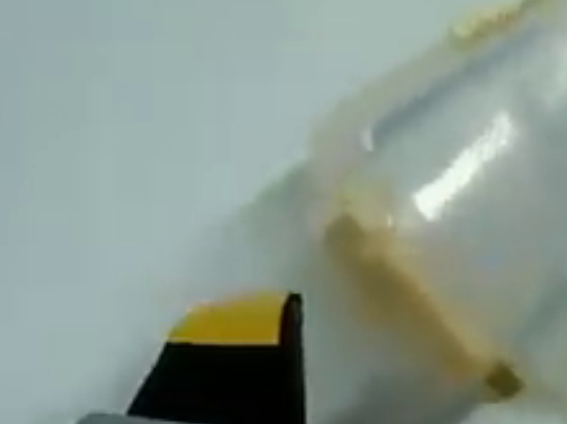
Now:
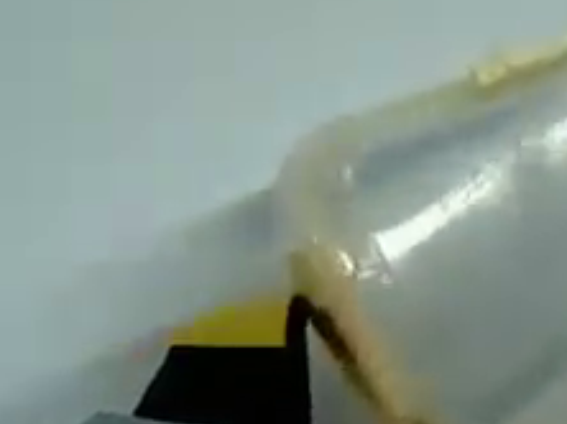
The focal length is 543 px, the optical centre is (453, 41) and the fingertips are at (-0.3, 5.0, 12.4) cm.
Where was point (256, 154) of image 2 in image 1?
[278, 136]
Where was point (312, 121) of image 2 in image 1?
[327, 97]
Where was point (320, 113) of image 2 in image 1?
[330, 88]
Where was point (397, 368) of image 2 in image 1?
[446, 302]
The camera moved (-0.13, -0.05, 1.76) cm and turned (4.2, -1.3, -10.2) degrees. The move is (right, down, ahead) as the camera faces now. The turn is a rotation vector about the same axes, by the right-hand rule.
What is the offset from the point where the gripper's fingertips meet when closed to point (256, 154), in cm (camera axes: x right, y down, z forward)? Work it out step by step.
Same point in image 1: (278, 136)
Lens distortion: too large to triangulate
Depth by eye: about 17.8 cm
Right of the camera: about -6.9 cm
Down from the camera: about 3.9 cm
Offset = (right, down, depth) - fingertips = (-6.9, 3.9, 17.8) - (-0.3, 5.0, 12.4) = (-6.6, -1.1, 5.4) cm
Would the fingertips close on that exact spot? no
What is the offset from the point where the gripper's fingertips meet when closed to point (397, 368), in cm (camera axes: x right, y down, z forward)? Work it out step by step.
Same point in image 1: (446, 302)
Lens distortion: too large to triangulate
Depth by eye: about 9.5 cm
Right of the camera: about -1.1 cm
Down from the camera: about 6.6 cm
Offset = (right, down, depth) - fingertips = (-1.1, 6.6, 9.5) - (-0.3, 5.0, 12.4) = (-0.8, 1.6, -2.9) cm
Would the fingertips close on that exact spot? maybe
